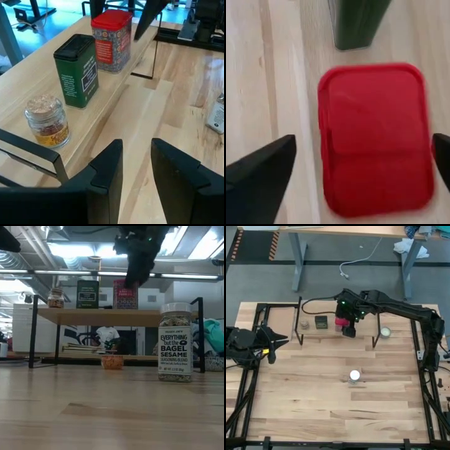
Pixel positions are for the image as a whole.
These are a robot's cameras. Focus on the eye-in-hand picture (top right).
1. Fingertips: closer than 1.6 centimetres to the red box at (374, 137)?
no
